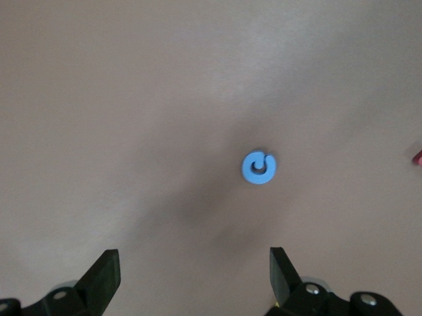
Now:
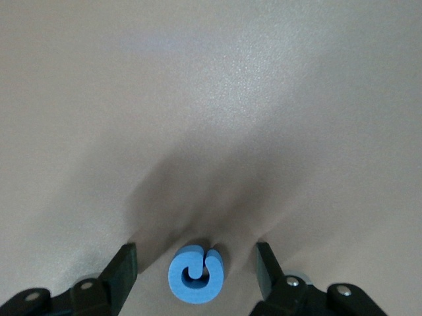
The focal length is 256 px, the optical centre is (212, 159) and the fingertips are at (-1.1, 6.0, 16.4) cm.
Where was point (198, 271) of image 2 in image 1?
[260, 164]
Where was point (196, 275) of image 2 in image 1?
[259, 166]
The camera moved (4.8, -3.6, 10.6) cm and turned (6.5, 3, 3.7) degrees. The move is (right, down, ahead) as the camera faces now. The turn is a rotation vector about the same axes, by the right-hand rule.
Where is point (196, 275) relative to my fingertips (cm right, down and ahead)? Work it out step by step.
In image 1: (259, 166)
Lens distortion: small
Without the rotation = (259, 166) rotated by (-6.5, -3, -3.7) degrees = (247, 192)
Disparity in y = 192 - 275 = -83 px
Pixels from centre = 192 - 159 = 33 px
Depth = (focal length · move down - pixels from centre · move ahead) / disparity = (256 · (-3.6) - 33 · 10.6) / (-83) = (-921.6 - 349.8) / (-83) = -1271.4 / (-83) = 15.3 cm
Right of the camera = (x - centre x) · depth / focal length = (196 - 212) · 15.3 / 256 = -1.0 cm
Down from the camera = (y - centre y) · depth / focal length = (275 - 159) · 15.3 / 256 = 6.9 cm
Offset = (right, down, depth) - fingertips = (-1.0, 6.9, 15.3) - (-1.1, 6.0, 16.4) = (0.1, 0.9, -1.1) cm
Between the fingers? yes
